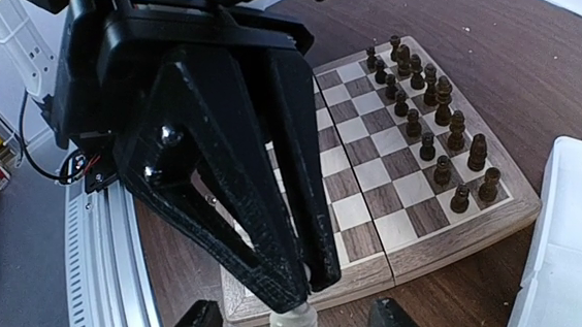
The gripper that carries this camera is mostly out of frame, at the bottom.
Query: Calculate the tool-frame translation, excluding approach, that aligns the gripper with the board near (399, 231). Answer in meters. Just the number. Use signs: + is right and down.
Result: [0.089, 0.097]
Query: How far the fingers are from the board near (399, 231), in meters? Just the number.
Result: 0.201
